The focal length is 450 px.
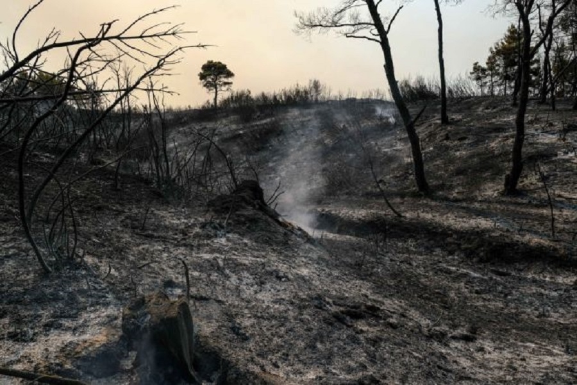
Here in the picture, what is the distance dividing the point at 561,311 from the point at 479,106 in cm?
1497

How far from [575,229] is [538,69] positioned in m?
25.5

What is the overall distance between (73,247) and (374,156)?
1288 centimetres

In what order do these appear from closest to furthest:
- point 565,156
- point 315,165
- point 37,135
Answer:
point 37,135 < point 565,156 < point 315,165

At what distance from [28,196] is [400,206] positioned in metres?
7.64

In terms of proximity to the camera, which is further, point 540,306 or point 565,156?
point 565,156

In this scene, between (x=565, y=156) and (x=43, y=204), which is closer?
(x=43, y=204)

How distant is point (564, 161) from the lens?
10.6 m

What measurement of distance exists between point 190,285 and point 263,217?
8.97 ft

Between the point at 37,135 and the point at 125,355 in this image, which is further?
the point at 37,135

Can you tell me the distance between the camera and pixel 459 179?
11719 mm

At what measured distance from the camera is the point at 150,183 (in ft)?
24.5

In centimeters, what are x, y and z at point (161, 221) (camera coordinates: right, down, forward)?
(-163, 37, 579)

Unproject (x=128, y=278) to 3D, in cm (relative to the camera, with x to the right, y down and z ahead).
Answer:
(-136, 73, 385)

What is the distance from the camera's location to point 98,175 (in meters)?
7.23

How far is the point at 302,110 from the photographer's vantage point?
23.9m

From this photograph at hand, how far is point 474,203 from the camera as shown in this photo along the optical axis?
10.1 metres

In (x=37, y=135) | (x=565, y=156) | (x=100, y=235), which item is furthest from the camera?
(x=565, y=156)

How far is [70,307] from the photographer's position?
3195 mm

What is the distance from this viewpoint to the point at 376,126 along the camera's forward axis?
19.2 meters

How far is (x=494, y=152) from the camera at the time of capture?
12594 mm

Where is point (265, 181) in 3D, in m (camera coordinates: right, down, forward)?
(-0.78, -0.38, 15.46)

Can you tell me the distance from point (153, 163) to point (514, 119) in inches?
500
